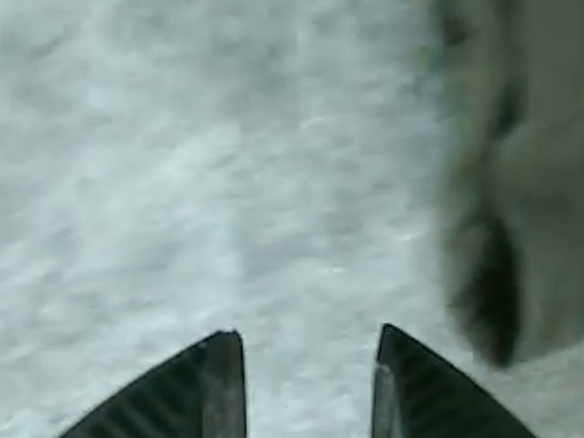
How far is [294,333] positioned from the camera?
0.17 metres

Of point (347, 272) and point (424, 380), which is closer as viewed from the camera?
point (424, 380)

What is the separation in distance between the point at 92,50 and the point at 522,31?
67mm

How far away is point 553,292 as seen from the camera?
148 millimetres

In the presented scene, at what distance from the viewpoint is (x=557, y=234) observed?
0.474ft

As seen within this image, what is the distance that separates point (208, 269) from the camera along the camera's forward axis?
16.2 centimetres

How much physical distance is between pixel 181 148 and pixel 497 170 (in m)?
0.06

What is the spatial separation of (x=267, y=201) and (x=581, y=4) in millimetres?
64

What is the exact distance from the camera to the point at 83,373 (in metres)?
0.18

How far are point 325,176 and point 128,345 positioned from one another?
5.7cm

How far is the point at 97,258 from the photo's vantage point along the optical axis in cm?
15.8

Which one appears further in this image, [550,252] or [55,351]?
[55,351]

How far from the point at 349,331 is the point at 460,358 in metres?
0.03

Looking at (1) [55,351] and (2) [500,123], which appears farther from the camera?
(1) [55,351]

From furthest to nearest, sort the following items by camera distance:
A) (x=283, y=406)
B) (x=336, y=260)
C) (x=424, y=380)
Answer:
(x=283, y=406), (x=336, y=260), (x=424, y=380)

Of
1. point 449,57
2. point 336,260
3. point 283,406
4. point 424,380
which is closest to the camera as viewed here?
point 424,380

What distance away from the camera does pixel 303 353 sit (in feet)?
0.58

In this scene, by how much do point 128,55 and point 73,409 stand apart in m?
0.09

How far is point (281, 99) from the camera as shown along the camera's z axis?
0.466ft

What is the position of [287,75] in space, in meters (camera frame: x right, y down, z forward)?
(-0.001, -0.024, 0.140)

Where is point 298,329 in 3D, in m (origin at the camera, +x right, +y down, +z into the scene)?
(0.001, 0.023, 0.174)

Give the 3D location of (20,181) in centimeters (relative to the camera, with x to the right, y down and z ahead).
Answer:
(-4.8, -0.7, 14.7)

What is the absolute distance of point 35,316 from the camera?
0.17m
